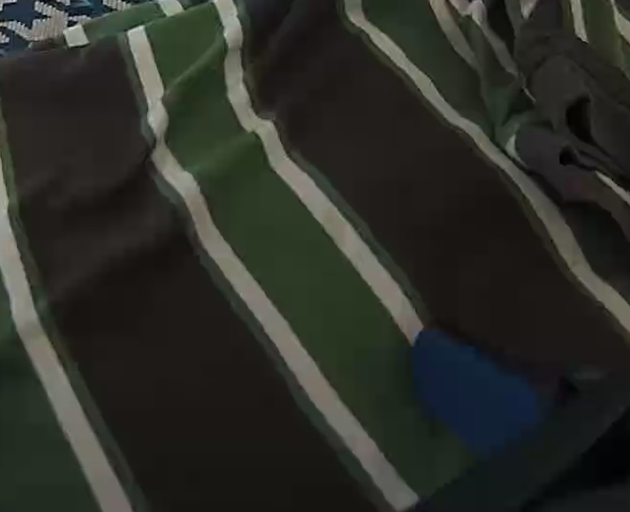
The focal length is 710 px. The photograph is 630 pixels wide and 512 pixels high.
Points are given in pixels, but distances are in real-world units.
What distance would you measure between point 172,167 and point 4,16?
0.099 metres

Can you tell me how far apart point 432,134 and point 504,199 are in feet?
0.087

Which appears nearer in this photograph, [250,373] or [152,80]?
[250,373]

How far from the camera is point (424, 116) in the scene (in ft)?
0.623

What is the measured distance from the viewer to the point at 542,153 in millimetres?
173

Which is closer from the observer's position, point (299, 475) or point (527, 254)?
point (299, 475)

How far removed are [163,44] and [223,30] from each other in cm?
1.8

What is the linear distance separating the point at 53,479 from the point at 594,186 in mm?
142

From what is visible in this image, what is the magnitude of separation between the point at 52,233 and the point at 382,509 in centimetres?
9.7

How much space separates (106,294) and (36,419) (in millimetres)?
33

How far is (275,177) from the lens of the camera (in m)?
0.178

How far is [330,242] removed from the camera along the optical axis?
0.169 meters

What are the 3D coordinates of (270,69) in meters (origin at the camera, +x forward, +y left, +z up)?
(0.194, 0.012, 0.052)

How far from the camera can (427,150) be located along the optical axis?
184 mm

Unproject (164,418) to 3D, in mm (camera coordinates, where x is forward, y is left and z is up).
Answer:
(139, 29, -33)

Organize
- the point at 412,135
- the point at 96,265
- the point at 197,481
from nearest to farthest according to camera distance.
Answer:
the point at 197,481, the point at 96,265, the point at 412,135

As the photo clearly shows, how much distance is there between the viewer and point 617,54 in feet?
0.606

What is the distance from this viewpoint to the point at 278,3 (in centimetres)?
19.7

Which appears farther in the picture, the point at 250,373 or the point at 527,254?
the point at 527,254

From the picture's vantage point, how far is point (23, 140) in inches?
6.89

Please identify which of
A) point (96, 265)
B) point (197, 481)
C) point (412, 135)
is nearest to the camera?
point (197, 481)

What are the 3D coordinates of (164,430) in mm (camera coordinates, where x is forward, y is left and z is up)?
(137, 29, -35)

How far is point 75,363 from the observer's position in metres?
0.142
